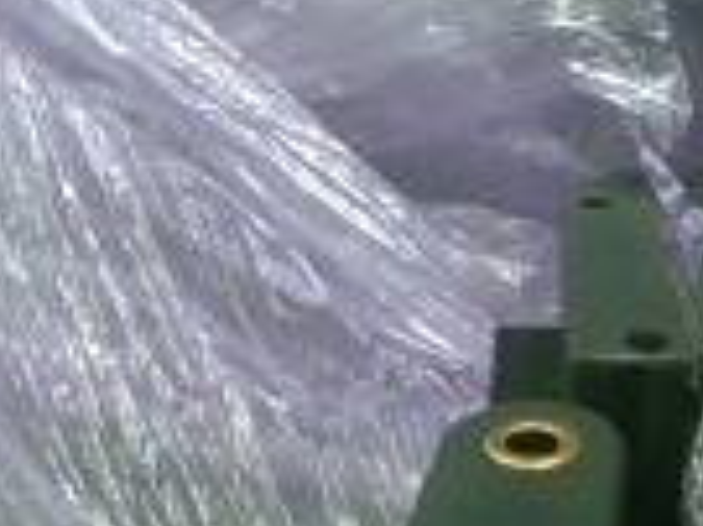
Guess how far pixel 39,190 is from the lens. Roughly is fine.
16 centimeters from the camera.
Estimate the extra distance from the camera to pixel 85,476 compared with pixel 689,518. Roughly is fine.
Around 5 centimeters deeper.
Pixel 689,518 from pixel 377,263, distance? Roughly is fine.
Somewhere around 7 centimeters.
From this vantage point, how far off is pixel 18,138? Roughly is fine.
The camera is 16 centimeters from pixel 18,138.
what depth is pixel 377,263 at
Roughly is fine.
I'd estimate 15 centimeters.
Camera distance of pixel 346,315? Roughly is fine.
Pixel 346,315 sits about 14 centimeters away.
